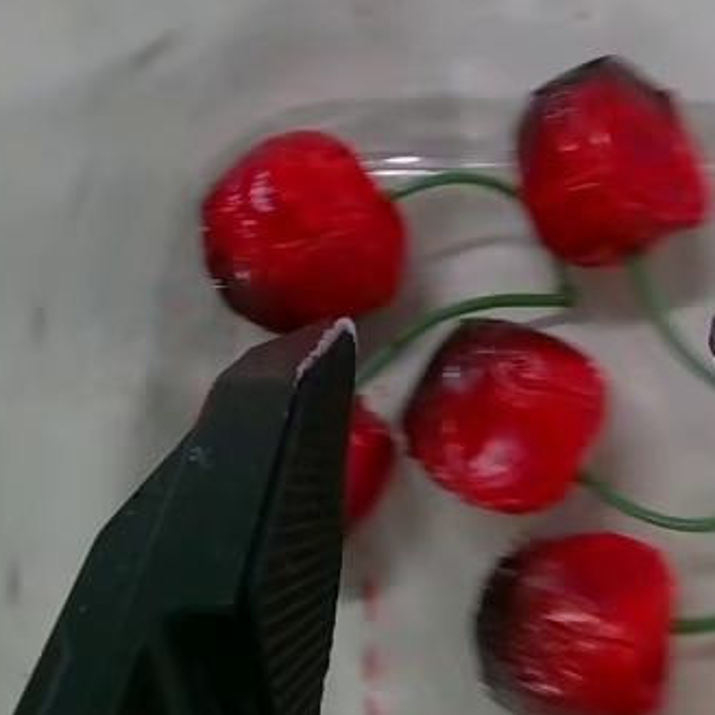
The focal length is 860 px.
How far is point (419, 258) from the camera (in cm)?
14.4
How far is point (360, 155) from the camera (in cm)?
14.7
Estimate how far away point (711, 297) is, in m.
0.14
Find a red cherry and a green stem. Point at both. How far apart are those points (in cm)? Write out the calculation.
Red cherry: at (301, 234), depth ≈ 13.1 cm
Green stem: at (559, 299), depth ≈ 14.1 cm
Gap in the image plane ≈ 4.2 cm
Depth gap = 14.1 - 13.1 = 1.0 cm
Total distance = √(gap in the image plane² + depth gap²) = √(4.2² + 1.0²) = 4.3 cm
